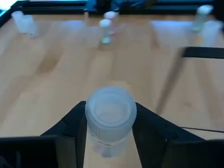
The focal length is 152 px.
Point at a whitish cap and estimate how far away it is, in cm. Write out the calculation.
Location: (110, 114)
Opposite edges: (111, 86), (111, 141)
Size in pixels = 141 - 86 = 55 px
Real size ~ 3.5 cm
Depth = focal length * real size / size in pixels = 152 * 3.5 / 55 = 9.7 cm
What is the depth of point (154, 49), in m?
0.392
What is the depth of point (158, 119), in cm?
7.7
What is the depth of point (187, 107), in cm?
27.8
